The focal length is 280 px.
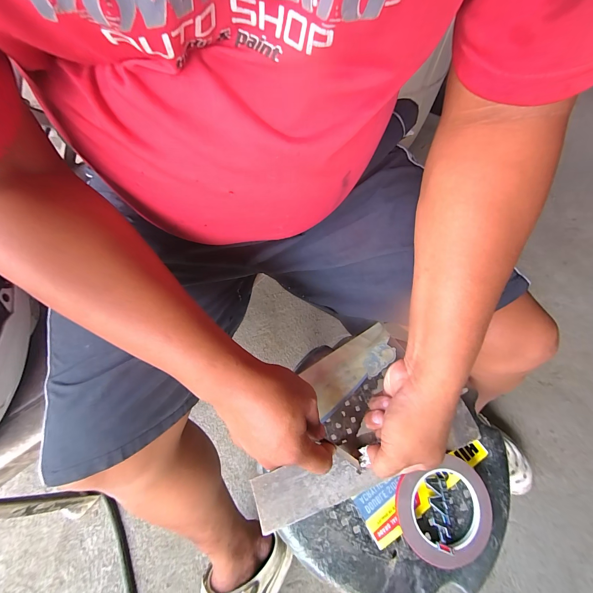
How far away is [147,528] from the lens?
0.663 metres

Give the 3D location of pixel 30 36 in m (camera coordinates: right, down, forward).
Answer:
(-0.147, -0.143, 0.154)

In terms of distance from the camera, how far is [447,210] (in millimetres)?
249

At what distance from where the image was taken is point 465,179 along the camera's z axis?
23.6cm

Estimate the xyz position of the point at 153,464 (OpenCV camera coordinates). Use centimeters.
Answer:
(-18.1, 21.2, 35.2)

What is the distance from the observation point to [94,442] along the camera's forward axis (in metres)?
0.292

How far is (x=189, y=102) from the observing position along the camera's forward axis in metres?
0.198

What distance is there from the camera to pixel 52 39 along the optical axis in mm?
159

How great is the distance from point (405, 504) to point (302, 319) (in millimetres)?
596

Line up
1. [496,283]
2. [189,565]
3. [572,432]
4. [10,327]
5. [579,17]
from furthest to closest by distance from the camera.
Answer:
[572,432] → [189,565] → [10,327] → [496,283] → [579,17]

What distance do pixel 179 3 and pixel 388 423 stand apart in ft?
1.117

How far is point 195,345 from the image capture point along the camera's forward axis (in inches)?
9.74

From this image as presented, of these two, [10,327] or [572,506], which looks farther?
[572,506]

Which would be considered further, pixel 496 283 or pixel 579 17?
pixel 496 283

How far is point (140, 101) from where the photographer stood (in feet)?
0.635

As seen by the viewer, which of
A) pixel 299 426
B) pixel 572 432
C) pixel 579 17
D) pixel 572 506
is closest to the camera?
pixel 579 17

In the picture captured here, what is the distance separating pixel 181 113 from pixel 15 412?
452 millimetres

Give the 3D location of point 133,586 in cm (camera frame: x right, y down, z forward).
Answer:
(-35.6, 63.6, 61.3)

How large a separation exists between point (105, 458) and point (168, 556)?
21.68 inches

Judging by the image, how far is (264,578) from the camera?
56.1 cm

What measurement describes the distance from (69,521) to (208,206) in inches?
33.66

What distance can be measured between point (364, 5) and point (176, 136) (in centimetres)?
14.2

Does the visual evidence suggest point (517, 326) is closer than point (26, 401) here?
Yes
